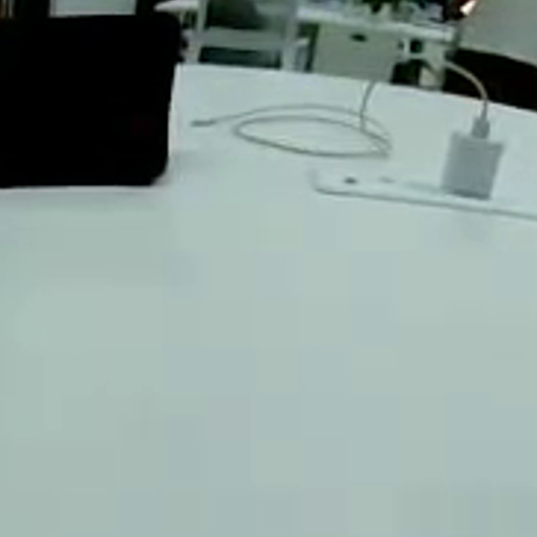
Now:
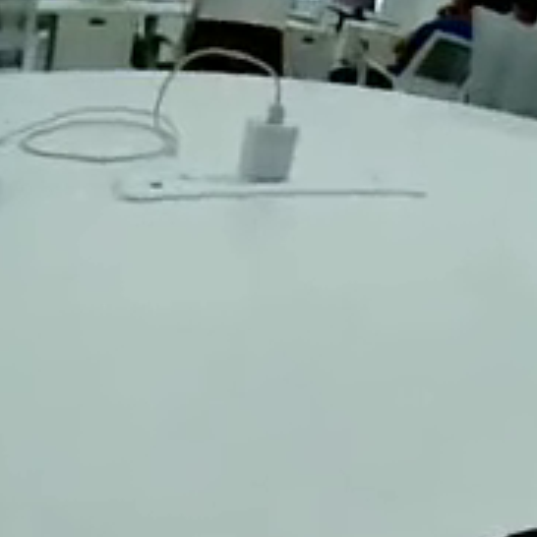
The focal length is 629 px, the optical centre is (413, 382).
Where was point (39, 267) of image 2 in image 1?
[207, 234]
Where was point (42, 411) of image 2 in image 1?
[151, 357]
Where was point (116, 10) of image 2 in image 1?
[379, 29]
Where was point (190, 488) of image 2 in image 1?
[259, 457]
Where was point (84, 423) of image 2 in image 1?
[185, 375]
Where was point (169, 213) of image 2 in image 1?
[355, 209]
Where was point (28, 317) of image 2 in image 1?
[176, 274]
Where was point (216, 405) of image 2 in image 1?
[324, 388]
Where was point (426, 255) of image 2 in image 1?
out of view
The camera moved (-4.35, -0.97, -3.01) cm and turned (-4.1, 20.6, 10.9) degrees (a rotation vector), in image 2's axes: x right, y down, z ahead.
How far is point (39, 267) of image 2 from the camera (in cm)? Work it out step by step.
Same point in image 1: (207, 234)
Lens distortion: too large to triangulate
Estimated depth ≈ 31.7 cm
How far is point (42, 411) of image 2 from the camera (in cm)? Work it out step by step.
Same point in image 1: (151, 357)
Lens distortion: too large to triangulate
Estimated depth ≈ 23.0 cm
